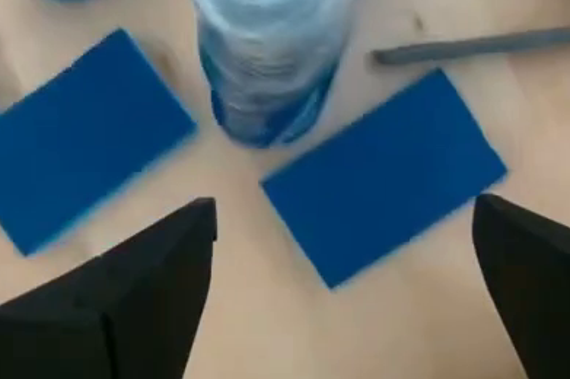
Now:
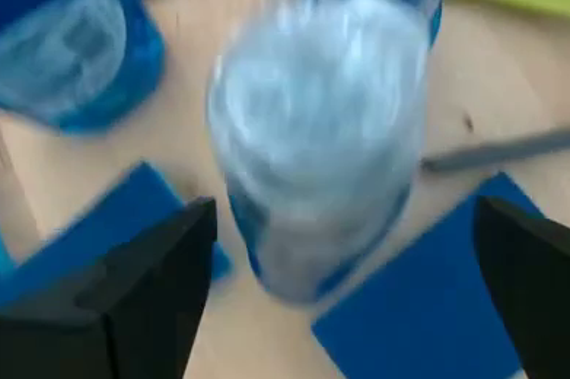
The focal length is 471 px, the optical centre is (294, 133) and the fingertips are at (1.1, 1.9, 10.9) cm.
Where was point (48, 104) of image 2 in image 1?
out of view
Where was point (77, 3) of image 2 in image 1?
out of view
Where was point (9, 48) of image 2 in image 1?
out of view
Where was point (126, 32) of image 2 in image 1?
out of view
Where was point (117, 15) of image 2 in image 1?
out of view
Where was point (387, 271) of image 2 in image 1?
[332, 145]
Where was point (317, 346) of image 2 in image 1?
[267, 201]
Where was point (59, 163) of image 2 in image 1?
[39, 24]
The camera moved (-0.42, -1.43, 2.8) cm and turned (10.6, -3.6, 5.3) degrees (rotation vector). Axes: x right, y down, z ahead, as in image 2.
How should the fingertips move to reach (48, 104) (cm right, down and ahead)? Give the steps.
Same point in image 1: out of view, so can't triangulate
Estimated depth ≈ 18.5 cm
Right of the camera = (x - centre x) * depth / focal length = (48 - 294) * 18.5 / 471 = -9.7 cm
Down from the camera = (y - centre y) * depth / focal length = (104 - 133) * 18.5 / 471 = -1.1 cm
From the fingertips = (right, down, depth) - fingertips = (-9.7, -1.1, 18.5) - (1.1, 1.9, 10.9) = (-10.8, -3.0, 7.6) cm
If I closed now, would that point be between the fingertips? no
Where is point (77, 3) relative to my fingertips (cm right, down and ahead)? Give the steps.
Same point in image 1: out of view, so can't triangulate
Estimated depth ≈ 16.2 cm
Right of the camera = (x - centre x) * depth / focal length = (77 - 294) * 16.2 / 471 = -7.5 cm
Down from the camera = (y - centre y) * depth / focal length = (3 - 133) * 16.2 / 471 = -4.5 cm
From the fingertips = (right, down, depth) - fingertips = (-7.5, -4.5, 16.2) - (1.1, 1.9, 10.9) = (-8.6, -6.4, 5.3) cm
If I closed now, would that point be between the fingertips? no
